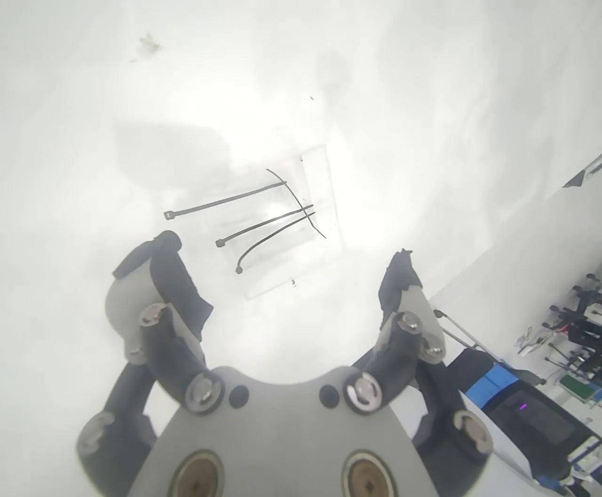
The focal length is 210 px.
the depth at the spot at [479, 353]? I'd estimate 1157 millimeters.
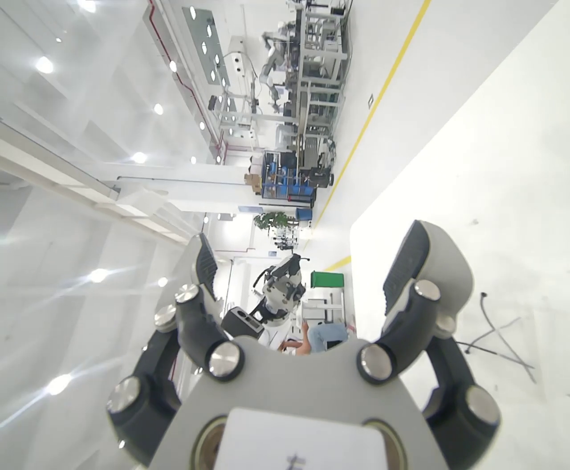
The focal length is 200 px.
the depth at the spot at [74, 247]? I'd estimate 6447 millimeters.
